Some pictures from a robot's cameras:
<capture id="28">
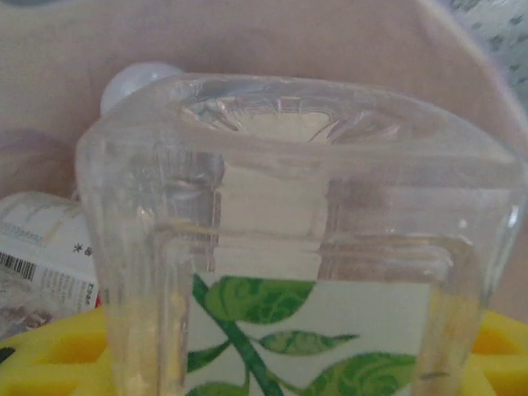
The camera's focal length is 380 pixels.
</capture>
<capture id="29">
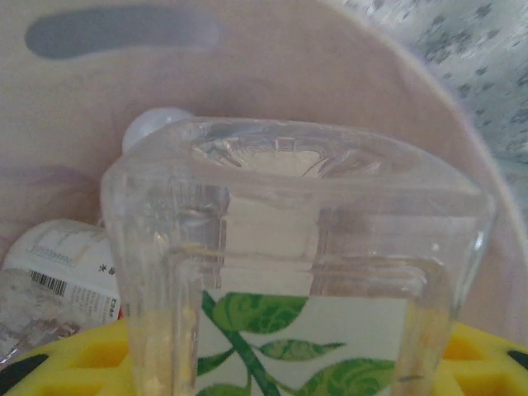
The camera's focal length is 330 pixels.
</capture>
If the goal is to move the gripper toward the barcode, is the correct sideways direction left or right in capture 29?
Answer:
left
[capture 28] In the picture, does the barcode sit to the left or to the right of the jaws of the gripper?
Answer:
left
